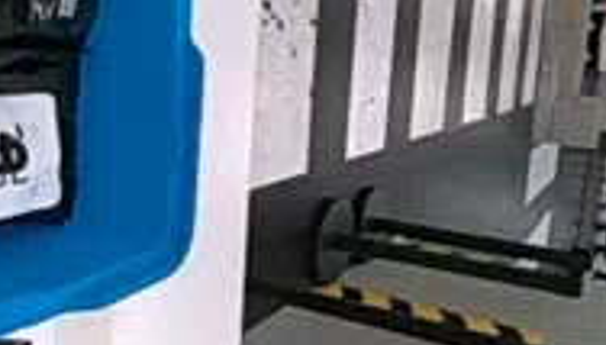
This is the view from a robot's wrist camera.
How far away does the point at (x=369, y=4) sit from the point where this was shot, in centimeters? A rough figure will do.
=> 264 centimeters
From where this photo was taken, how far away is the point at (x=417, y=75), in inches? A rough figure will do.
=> 128 inches
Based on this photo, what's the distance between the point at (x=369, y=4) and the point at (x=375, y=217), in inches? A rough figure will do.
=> 33 inches
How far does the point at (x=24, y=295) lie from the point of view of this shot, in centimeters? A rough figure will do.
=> 29 centimeters
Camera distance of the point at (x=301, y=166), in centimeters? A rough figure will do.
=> 233 centimeters
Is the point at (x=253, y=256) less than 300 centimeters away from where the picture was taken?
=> Yes
